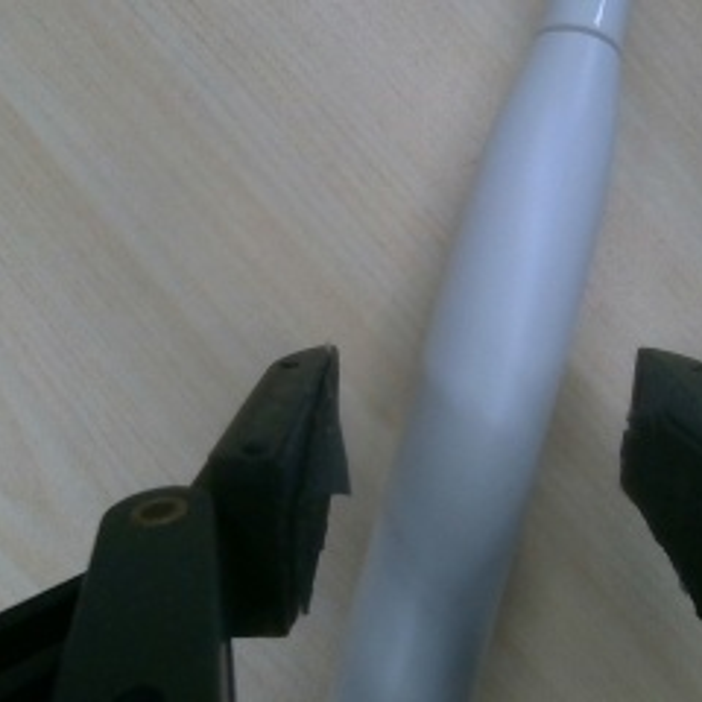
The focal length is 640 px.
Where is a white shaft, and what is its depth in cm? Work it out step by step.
Location: (516, 282)
Edge pixels: (428, 336), (560, 372)
Span in pixels = √((560 − 428)² + (372 − 336)²) = 137 px
Physical span ≈ 2.4 cm
Depth = focal length × physical span ÷ span in pixels = 640 × 2.4 ÷ 137 = 11.2 cm
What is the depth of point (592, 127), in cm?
11.3
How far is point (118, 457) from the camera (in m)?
0.131
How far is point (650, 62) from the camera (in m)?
0.130
